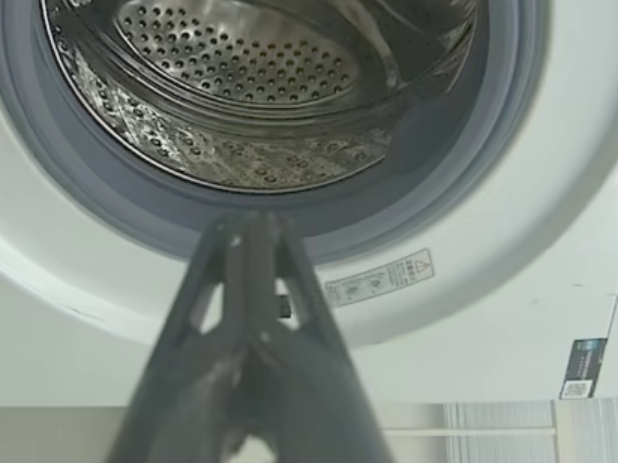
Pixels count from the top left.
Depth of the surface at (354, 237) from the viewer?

Around 53.8 cm

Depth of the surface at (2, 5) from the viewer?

Around 43.6 cm

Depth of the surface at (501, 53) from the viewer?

Around 44.5 cm

